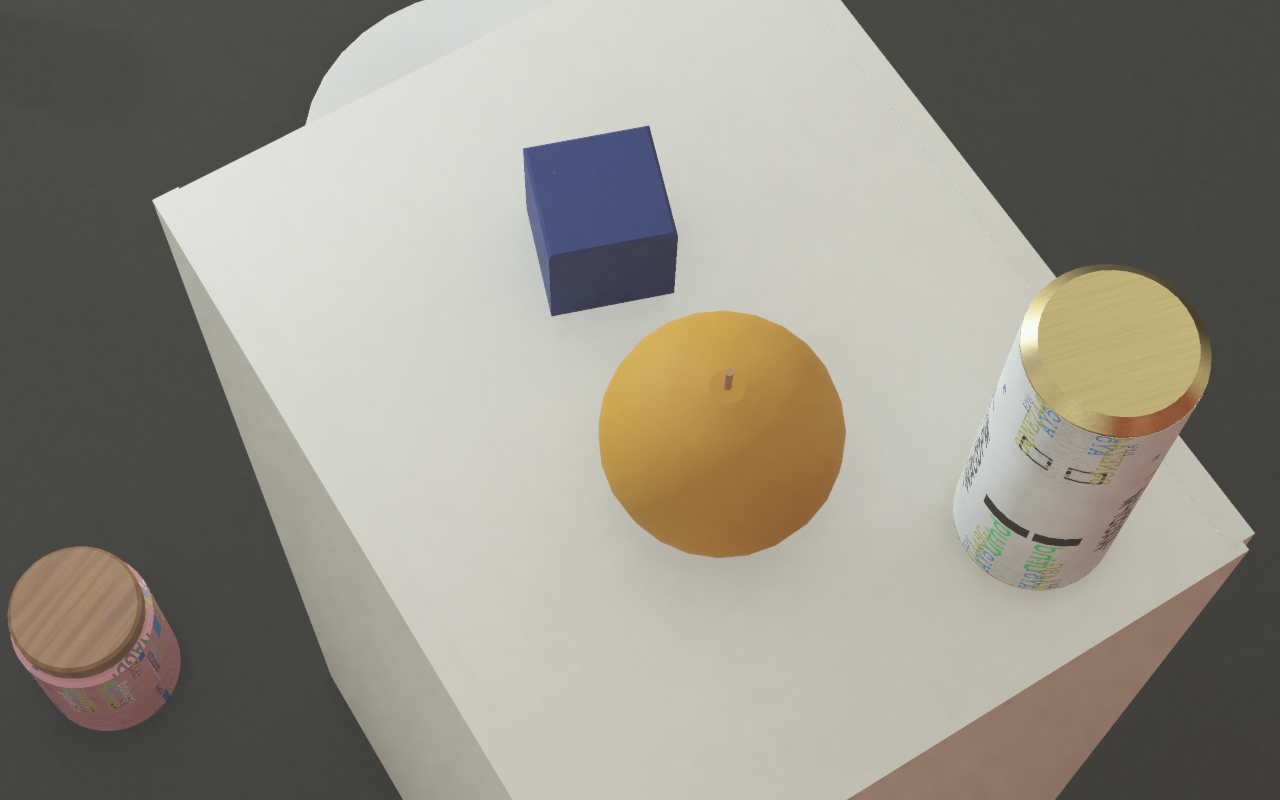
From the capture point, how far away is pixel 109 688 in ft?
3.917

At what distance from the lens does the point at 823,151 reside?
2.559ft

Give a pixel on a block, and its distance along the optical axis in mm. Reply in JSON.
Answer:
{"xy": [600, 220], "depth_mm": 718}

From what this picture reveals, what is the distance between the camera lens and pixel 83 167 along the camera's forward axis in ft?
4.654

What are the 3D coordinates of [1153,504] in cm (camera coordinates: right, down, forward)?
(17.1, 3.5, 72.6)

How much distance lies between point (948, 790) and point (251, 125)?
0.803 meters

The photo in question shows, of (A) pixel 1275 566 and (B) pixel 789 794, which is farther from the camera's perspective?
(A) pixel 1275 566

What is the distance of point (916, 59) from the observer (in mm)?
1464

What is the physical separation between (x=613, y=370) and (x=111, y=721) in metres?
0.610

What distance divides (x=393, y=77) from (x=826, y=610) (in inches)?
32.06

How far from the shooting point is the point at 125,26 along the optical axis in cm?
146.4

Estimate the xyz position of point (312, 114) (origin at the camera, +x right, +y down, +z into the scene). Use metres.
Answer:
(-0.213, -0.186, 1.420)

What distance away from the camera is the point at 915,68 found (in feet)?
4.793

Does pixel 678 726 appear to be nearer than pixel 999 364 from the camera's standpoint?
Yes

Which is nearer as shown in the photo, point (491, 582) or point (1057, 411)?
point (1057, 411)

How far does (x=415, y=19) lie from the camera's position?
4.767 feet

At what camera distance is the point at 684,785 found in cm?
68.4

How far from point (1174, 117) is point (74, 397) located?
0.735 meters

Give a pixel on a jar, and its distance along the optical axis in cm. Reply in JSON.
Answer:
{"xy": [94, 638], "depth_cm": 117.2}
